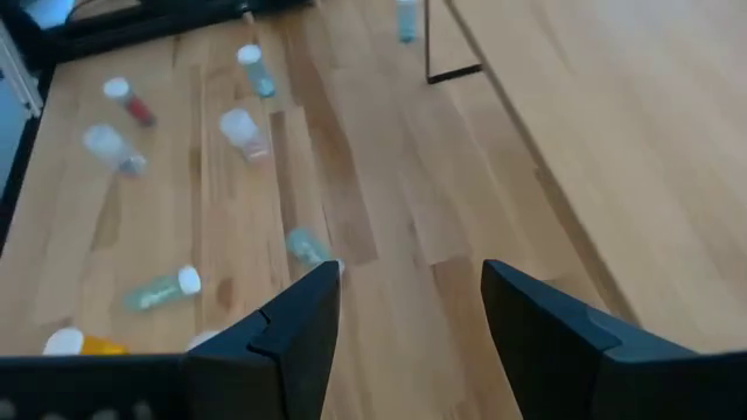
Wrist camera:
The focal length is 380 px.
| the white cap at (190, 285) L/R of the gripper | left |
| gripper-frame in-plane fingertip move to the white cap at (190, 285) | left by 19.2 cm / down by 13.5 cm |
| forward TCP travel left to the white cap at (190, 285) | 21.2 cm |
